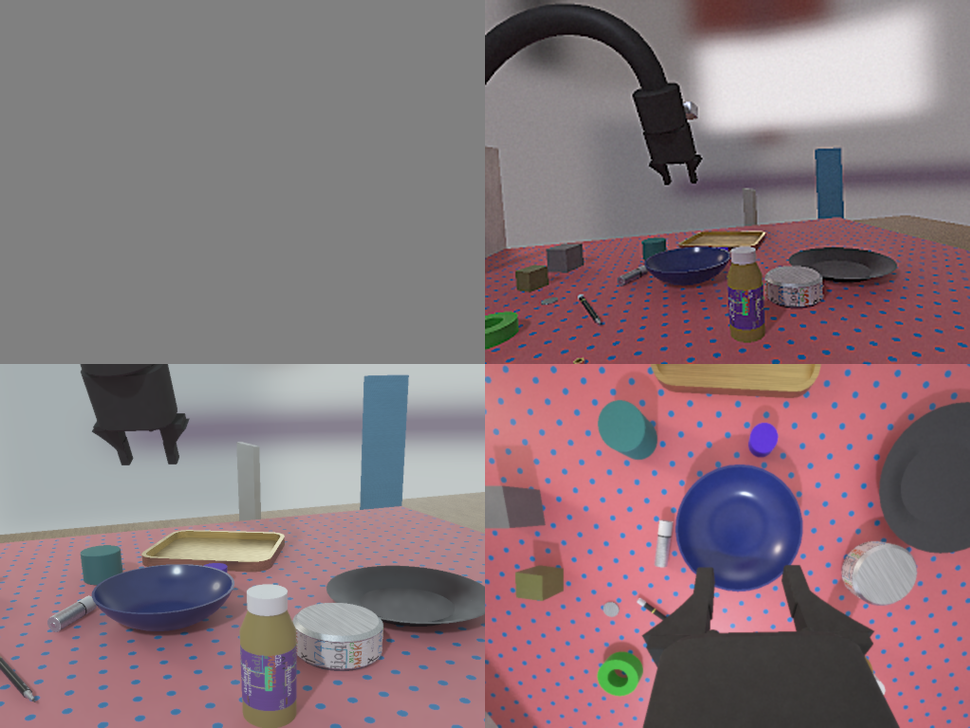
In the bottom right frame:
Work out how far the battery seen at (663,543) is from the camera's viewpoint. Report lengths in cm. 28.9 cm
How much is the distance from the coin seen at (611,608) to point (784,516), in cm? 29.3 cm
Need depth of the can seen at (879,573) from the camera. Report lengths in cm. 27.4 cm
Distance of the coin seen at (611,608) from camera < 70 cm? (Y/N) Y
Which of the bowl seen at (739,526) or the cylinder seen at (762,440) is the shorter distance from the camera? the cylinder
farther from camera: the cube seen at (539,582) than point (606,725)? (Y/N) N
